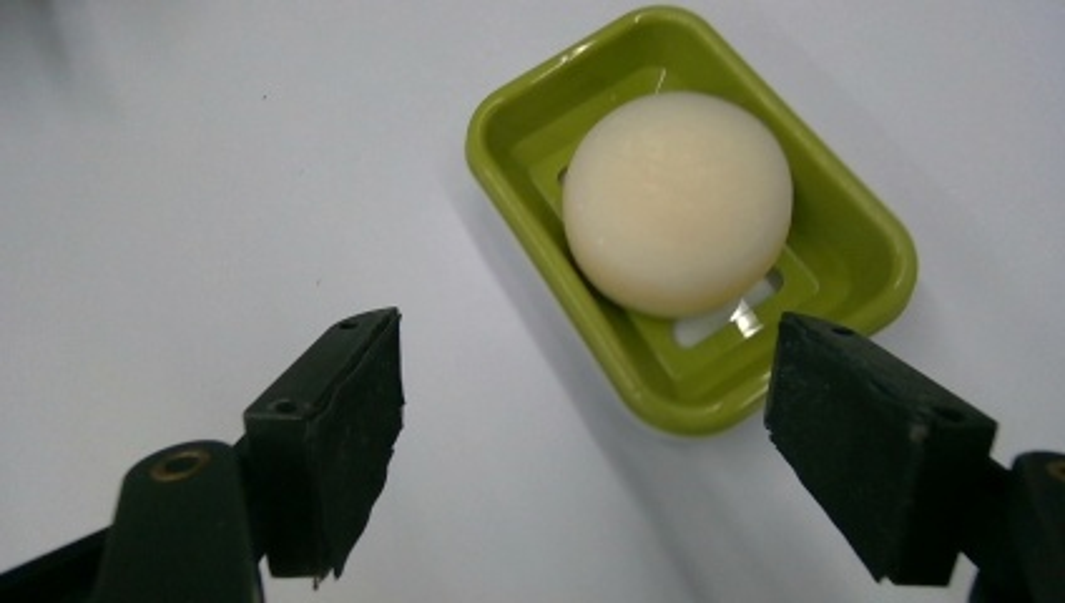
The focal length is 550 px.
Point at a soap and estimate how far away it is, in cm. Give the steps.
Location: (676, 199)
Endpoints: (616, 302), (738, 105)
Apparent span = sqrt((738 - 616)^2 + (302 - 105)^2) = 232 px
Actual span ≈ 7.0 cm
Depth = focal length * actual span / apparent span = 550 * 7.0 / 232 = 16.6 cm
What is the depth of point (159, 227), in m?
0.229
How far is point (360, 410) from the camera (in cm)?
7.7
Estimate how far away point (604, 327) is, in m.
0.152
